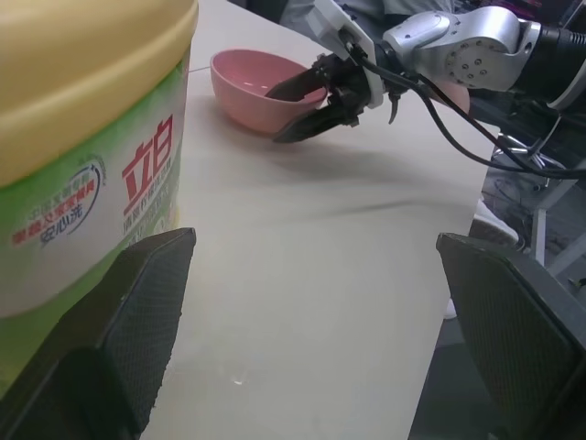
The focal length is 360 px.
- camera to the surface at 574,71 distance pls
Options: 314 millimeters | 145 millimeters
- 314 millimeters
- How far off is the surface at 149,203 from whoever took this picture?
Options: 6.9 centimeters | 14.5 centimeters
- 14.5 centimeters
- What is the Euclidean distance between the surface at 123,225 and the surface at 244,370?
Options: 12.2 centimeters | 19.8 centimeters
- 12.2 centimeters
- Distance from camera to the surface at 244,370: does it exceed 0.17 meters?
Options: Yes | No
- Yes
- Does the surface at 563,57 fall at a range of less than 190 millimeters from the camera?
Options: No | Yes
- No
